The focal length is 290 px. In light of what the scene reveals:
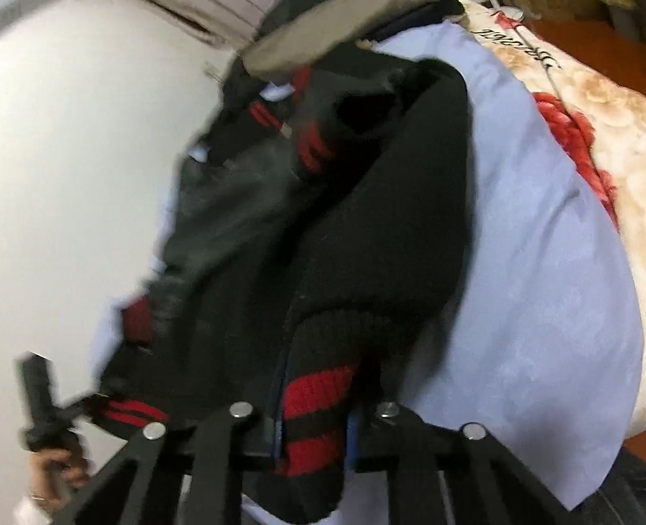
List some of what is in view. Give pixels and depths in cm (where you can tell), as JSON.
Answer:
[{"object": "hem", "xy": [314, 403], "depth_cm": 8.2}, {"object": "floral blanket", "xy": [616, 161]}]

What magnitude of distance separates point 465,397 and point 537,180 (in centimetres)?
11.8

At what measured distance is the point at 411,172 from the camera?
13.3 centimetres

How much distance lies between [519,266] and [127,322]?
1.477 ft

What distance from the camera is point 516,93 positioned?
16.9cm

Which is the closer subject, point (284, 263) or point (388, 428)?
point (388, 428)

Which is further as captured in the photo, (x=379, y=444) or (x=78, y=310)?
(x=78, y=310)

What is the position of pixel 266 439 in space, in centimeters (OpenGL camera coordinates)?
(-1.7, -5.2, -7.2)

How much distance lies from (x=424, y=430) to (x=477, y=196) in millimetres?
123

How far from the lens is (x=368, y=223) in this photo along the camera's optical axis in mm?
119

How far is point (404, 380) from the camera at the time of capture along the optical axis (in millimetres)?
129

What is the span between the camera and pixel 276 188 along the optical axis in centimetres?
26.4

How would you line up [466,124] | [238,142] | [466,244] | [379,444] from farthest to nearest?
1. [238,142]
2. [466,124]
3. [466,244]
4. [379,444]

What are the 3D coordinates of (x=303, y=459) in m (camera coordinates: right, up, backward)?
(-0.006, -0.062, -0.074)

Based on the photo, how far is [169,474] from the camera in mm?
54

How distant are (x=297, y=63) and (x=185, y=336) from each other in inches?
22.67

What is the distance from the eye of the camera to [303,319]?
102mm

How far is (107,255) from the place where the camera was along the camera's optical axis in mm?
709
